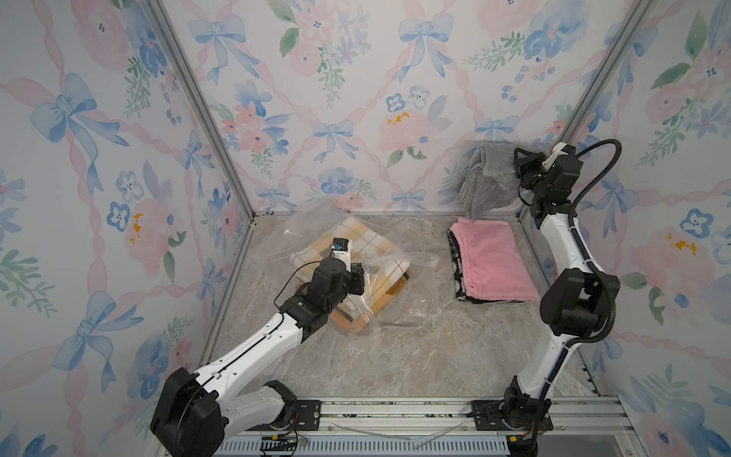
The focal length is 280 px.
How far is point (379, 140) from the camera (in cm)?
101.9
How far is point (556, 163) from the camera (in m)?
0.666
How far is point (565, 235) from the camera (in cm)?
60.8
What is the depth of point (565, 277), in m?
0.528
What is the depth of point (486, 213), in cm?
111.3
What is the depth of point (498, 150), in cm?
83.5
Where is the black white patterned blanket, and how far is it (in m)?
(454, 246), 1.085 m
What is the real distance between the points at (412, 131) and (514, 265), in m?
0.593
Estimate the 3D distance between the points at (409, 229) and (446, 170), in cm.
27.6
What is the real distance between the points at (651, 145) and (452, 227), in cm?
58.3
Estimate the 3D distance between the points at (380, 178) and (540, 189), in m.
0.583
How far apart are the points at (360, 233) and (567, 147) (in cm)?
65.6
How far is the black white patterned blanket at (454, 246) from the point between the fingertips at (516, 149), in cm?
39.2
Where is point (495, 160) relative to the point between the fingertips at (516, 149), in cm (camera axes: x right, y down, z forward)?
-6.8, 3.6, -0.9
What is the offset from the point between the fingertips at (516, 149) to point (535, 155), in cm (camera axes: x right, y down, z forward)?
0.6, 4.3, -8.6
